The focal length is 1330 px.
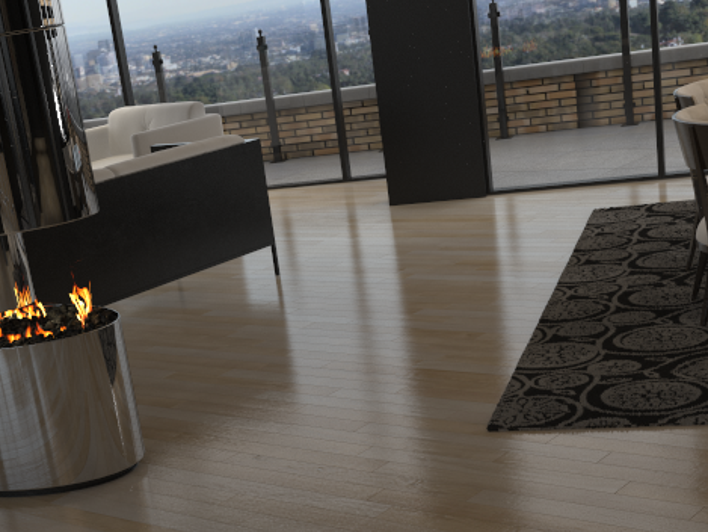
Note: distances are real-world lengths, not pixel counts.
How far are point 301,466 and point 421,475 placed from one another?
445mm

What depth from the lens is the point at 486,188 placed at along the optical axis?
9007mm

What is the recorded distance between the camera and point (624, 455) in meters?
4.11

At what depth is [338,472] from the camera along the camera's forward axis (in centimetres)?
427

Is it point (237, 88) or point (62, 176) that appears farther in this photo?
point (237, 88)

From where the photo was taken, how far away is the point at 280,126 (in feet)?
34.8

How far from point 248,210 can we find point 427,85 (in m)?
2.14

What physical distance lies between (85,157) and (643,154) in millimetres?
5172

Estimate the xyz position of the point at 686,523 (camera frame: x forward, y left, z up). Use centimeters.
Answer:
(357, -89, -69)

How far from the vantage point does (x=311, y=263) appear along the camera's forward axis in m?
7.63

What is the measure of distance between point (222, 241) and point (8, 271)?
8.76ft

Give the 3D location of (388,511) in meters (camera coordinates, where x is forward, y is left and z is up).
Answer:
(3.90, -0.10, -0.72)

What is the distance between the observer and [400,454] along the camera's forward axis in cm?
437

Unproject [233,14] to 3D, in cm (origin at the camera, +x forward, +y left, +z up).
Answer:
(1050, 93, 190)

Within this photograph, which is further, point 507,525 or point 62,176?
point 62,176

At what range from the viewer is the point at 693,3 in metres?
8.48

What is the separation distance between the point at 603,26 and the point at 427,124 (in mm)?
1223

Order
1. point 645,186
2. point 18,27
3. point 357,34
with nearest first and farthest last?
point 18,27, point 645,186, point 357,34

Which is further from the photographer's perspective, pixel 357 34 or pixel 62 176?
pixel 357 34

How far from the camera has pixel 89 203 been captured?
14.3 ft

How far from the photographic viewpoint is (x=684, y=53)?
855 centimetres

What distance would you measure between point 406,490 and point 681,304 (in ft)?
6.82

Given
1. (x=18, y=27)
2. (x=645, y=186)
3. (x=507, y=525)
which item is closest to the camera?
(x=507, y=525)
